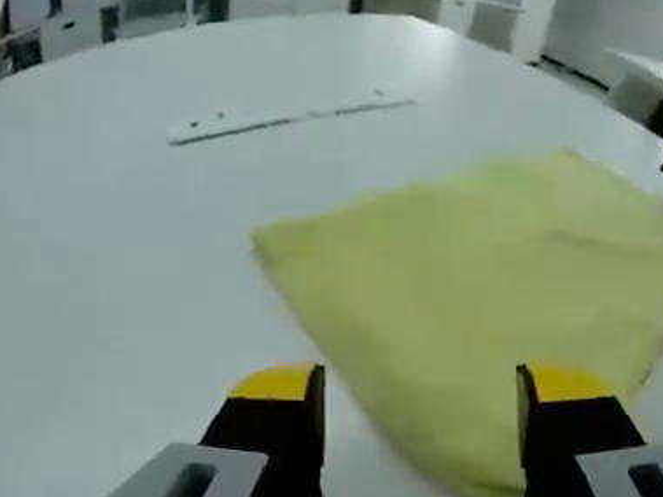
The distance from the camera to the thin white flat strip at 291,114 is 14.8 inches.
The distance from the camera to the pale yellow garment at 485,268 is 8.7 inches.
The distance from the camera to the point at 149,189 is 10.8 inches.
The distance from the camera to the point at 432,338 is 7.2 inches.
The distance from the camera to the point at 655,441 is 4.9 inches.
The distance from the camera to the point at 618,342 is 7.0 inches.
